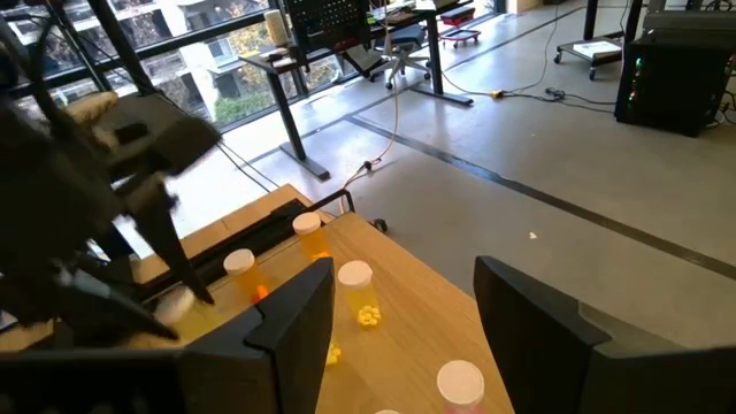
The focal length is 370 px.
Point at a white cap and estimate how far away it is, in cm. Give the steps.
Pixel: (461, 384)
Endpoints: (437, 384), (483, 384)
Size in the image = 483 - 437 = 46 px
Real size: about 2.5 cm
Distance = focal length * real size / size in the image = 370 * 2.5 / 46 = 20.1 cm
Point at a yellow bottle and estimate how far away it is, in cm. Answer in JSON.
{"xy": [242, 266], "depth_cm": 33.3}
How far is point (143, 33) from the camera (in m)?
2.993
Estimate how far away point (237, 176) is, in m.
2.775
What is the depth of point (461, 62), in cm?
384.1
